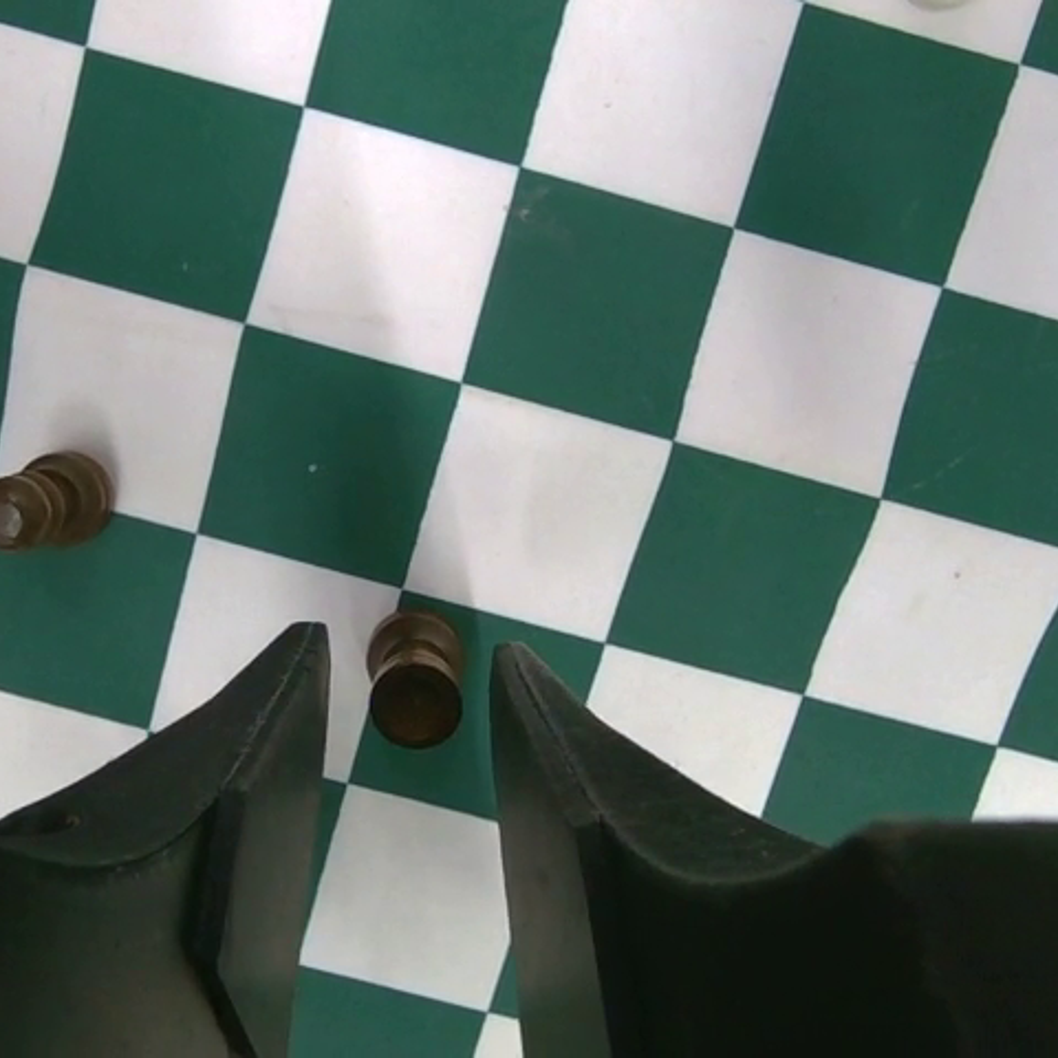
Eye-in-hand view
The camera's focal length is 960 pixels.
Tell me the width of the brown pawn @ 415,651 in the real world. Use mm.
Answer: 12 mm
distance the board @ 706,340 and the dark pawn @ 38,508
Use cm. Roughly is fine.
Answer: 11 cm
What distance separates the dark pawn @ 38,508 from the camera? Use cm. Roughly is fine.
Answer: 14 cm
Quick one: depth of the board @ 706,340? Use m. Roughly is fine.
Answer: 0.16 m
